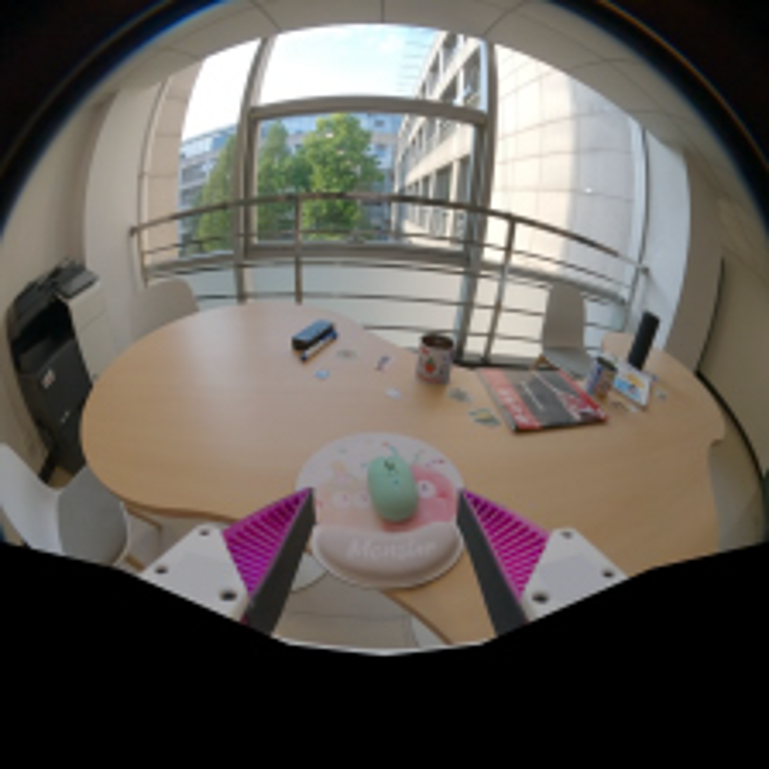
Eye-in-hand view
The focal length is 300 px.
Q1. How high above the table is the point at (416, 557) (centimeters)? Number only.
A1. 1.9

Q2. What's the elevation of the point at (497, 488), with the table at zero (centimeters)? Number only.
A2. 0.0

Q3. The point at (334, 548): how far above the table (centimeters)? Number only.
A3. 1.8

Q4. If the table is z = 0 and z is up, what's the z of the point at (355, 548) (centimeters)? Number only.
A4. 2.0

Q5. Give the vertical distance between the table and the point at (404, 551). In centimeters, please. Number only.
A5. 2.0

